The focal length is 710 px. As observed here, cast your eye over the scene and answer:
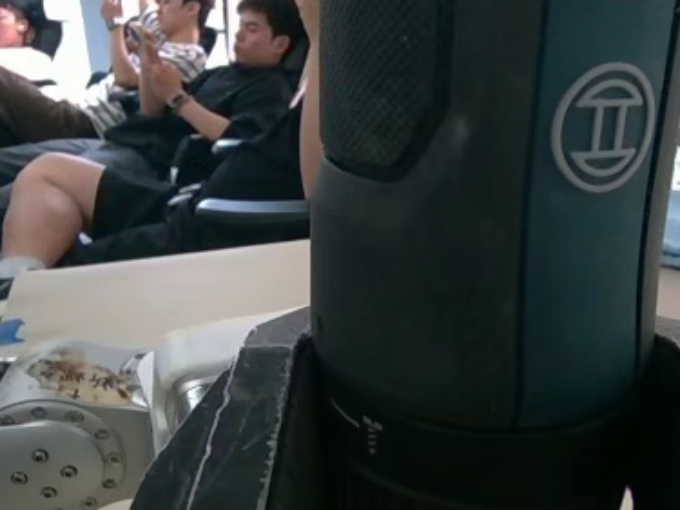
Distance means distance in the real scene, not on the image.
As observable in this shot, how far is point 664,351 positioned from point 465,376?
0.025 meters

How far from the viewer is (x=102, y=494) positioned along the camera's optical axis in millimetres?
286

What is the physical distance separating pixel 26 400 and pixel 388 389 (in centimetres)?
24.7

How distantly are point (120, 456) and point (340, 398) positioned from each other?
0.232 m

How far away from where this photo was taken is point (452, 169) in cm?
6.2

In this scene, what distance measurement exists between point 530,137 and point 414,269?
0.016 m

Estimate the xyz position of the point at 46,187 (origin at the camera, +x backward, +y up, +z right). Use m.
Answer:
(-1.426, 0.129, -0.556)

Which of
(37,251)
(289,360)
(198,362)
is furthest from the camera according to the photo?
(37,251)

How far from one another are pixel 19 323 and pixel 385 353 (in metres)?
0.572

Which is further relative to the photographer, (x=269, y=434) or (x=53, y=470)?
(x=53, y=470)

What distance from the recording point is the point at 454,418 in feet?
0.228

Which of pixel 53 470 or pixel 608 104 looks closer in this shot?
pixel 608 104

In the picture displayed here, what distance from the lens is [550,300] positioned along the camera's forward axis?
6.4cm

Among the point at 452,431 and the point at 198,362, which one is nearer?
the point at 452,431

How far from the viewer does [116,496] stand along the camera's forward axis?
288 millimetres

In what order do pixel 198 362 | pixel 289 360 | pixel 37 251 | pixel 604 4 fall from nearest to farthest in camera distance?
1. pixel 604 4
2. pixel 289 360
3. pixel 198 362
4. pixel 37 251

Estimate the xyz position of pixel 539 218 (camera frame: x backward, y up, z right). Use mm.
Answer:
(-62, 3, 18)

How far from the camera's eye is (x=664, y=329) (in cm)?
7.9

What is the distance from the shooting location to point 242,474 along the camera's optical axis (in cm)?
6.2

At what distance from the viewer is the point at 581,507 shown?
7.5 centimetres

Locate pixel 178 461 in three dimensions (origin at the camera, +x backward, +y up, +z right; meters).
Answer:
(-0.066, -0.018, -0.014)

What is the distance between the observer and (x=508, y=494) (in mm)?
72
